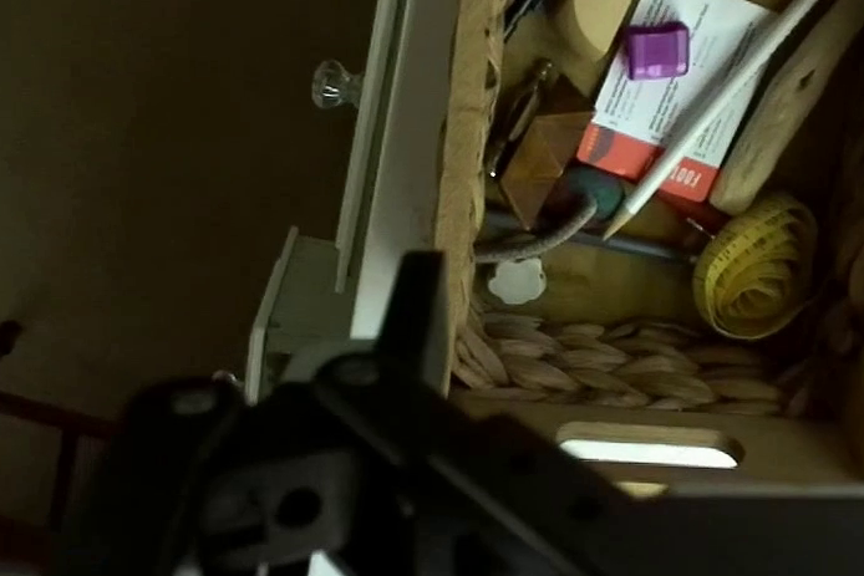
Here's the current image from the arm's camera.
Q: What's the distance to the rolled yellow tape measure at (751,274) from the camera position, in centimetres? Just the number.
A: 42.0
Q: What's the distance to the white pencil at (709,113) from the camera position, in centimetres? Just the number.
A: 39.8
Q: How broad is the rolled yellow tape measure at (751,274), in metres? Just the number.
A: 0.070
